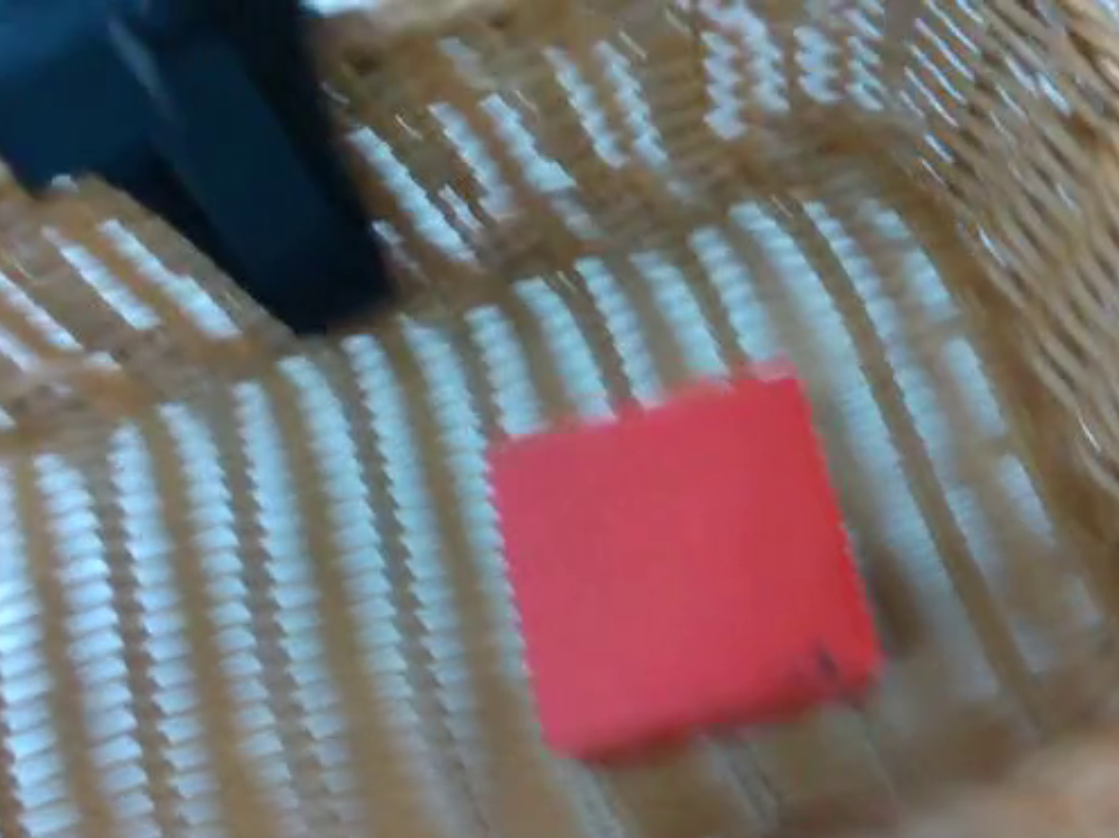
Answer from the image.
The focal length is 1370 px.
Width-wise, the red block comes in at 5.2 cm.
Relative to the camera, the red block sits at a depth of 21.1 cm.
